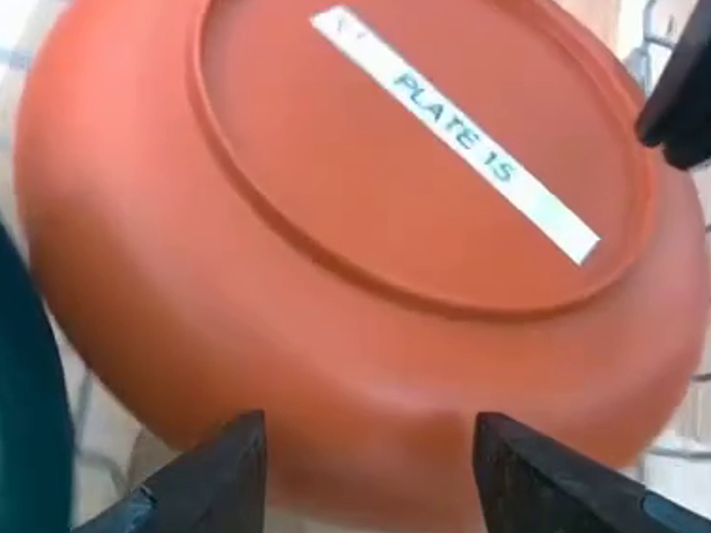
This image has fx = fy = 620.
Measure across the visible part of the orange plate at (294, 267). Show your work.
True size ≈ 15.8 cm
Opposite edges: (33, 259), (706, 259)
Size in pixels = 706 − 33 = 673 px
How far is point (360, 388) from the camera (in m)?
0.11
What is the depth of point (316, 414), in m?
0.11
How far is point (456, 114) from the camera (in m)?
0.14
